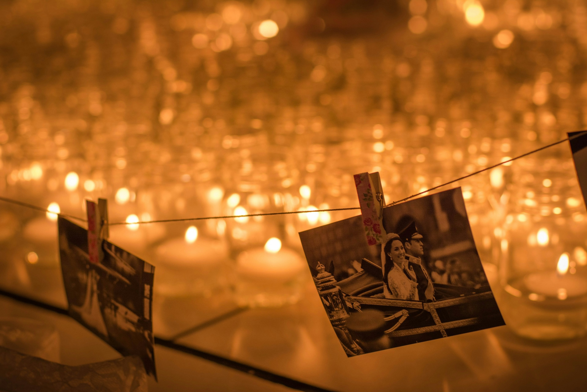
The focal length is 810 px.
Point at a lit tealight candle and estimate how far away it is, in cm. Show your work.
Position in the image: (191, 251)
Endpoints: (155, 253), (227, 249)
Apparent size = sqrt((227 - 155)^2 + (253 - 249)^2) = 72 px
Physical size ≈ 5.7 cm
Depth = focal length * physical size / apparent size = 810 * 5.7 / 72 = 64.1 cm
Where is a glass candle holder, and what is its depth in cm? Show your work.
Position in the image: (190, 264)
Endpoints: (155, 278), (227, 249)
Apparent size = sqrt((227 - 155)^2 + (278 - 249)^2) = 78 px
Physical size ≈ 6.1 cm
Depth = focal length * physical size / apparent size = 810 * 6.1 / 78 = 63.3 cm
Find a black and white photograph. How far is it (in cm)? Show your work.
Position in the image: (401, 275)
Endpoints: (315, 281), (482, 272)
Apparent size = sqrt((482 - 315)^2 + (281 - 272)^2) = 167 px
Physical size ≈ 9.2 cm
Depth = focal length * physical size / apparent size = 810 * 9.2 / 167 = 44.6 cm
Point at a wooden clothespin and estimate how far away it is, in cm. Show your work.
Position in the image: (371, 206)
Endpoints: (367, 173), (377, 243)
Apparent size = sqrt((377 - 367)^2 + (243 - 173)^2) = 71 px
Physical size ≈ 3.9 cm
Depth = focal length * physical size / apparent size = 810 * 3.9 / 71 = 44.5 cm
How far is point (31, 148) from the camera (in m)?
0.739
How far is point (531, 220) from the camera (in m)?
0.552
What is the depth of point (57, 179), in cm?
74.7
